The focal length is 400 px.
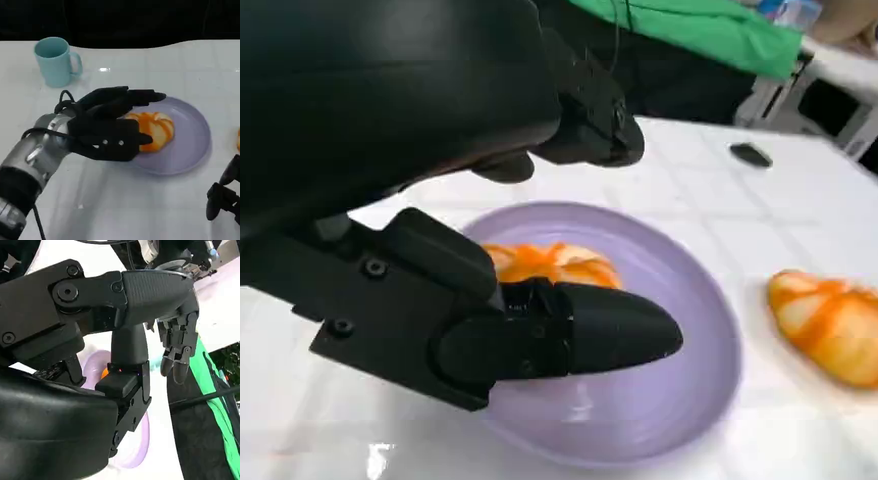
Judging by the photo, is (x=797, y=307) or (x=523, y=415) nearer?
(x=523, y=415)

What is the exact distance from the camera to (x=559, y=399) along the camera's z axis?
0.224 m

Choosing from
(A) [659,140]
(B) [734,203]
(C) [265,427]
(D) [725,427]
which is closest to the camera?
(C) [265,427]

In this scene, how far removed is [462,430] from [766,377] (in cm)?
20.0

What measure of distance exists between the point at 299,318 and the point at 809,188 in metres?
0.548

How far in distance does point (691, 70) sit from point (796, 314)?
543 millimetres

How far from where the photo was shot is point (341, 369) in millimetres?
217

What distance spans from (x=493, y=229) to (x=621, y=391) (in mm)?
141

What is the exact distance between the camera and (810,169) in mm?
544

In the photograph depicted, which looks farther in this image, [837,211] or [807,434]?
[837,211]

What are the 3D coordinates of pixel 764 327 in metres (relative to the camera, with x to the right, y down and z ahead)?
(0.156, 0.067, 0.301)

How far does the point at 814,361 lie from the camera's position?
0.913ft

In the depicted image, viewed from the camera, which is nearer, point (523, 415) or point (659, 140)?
point (523, 415)

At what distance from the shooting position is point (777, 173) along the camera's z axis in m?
0.509

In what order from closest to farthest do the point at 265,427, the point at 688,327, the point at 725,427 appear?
the point at 265,427, the point at 725,427, the point at 688,327

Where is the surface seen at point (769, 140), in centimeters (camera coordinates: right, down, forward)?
(31.3, -14.9, 58.9)

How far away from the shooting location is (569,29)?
24.77 inches

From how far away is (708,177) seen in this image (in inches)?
18.28

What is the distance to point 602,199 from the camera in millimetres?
388

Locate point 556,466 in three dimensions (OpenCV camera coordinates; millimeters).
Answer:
(-1, 114, 201)

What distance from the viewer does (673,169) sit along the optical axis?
46.3 centimetres

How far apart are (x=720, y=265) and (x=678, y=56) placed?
0.472m

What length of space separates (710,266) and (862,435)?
0.503 feet
